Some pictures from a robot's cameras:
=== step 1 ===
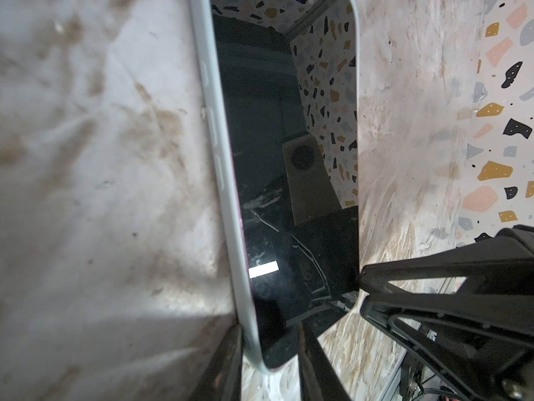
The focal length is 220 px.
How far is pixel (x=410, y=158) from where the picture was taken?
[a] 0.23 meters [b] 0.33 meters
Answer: a
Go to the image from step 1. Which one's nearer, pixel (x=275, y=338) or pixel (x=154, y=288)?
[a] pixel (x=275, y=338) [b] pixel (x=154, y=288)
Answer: b
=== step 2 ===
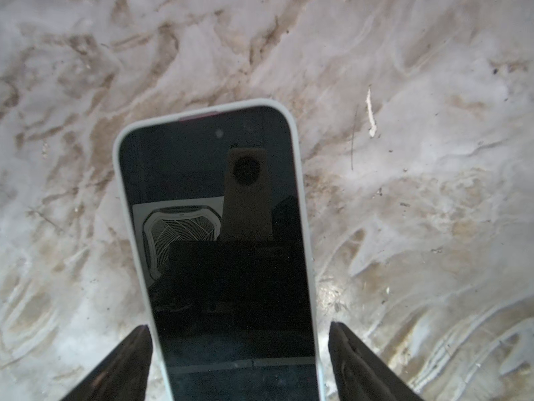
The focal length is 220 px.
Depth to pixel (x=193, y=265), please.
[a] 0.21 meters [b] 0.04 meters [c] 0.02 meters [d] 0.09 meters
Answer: d
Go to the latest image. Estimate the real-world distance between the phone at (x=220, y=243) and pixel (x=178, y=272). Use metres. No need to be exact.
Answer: 0.02 meters
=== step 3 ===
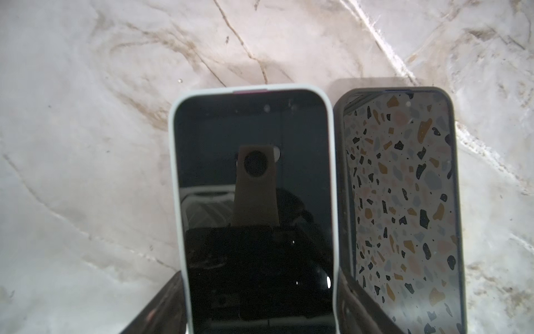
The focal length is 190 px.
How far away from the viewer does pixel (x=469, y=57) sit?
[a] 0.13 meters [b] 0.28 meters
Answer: a
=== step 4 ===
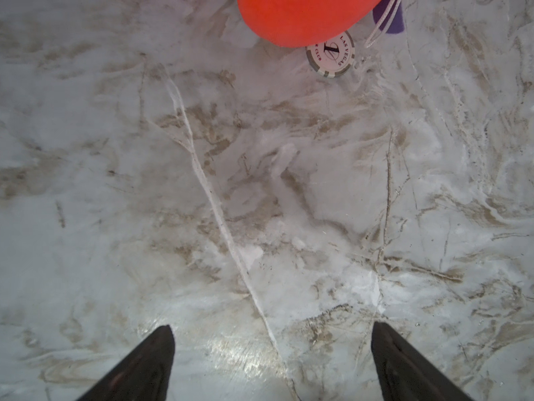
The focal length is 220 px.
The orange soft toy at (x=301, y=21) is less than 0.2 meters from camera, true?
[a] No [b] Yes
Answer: b
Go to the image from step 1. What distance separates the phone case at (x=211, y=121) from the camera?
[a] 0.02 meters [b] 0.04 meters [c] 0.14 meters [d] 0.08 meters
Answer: d
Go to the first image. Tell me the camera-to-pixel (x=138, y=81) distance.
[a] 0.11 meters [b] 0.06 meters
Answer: b
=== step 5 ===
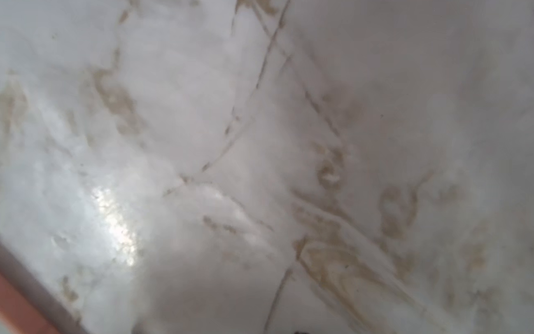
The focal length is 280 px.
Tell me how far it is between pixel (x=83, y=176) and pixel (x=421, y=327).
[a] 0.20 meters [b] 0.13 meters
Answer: b
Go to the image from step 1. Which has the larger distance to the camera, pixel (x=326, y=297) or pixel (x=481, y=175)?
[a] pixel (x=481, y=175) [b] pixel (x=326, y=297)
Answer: a
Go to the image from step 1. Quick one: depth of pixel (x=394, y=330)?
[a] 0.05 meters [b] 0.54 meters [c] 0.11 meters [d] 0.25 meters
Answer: c
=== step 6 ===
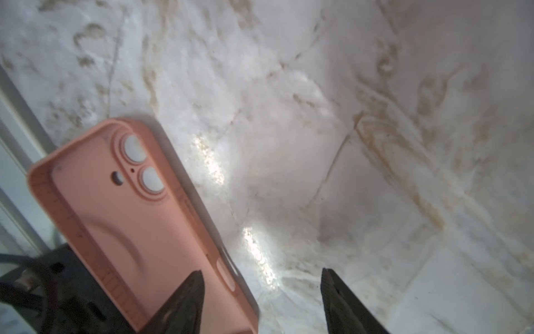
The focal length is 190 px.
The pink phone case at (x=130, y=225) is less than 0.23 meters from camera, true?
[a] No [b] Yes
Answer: b
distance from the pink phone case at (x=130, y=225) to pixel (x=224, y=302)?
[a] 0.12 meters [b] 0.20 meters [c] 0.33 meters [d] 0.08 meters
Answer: d
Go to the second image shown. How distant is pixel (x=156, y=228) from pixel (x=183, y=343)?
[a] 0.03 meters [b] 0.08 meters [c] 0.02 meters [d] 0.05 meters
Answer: d
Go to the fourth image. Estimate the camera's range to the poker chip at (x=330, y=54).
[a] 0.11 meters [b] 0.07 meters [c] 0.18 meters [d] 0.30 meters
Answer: c
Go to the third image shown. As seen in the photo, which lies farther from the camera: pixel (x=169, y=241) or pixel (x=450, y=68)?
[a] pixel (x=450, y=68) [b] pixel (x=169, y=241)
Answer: a
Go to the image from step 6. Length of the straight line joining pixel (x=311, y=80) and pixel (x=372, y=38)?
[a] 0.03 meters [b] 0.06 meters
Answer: a
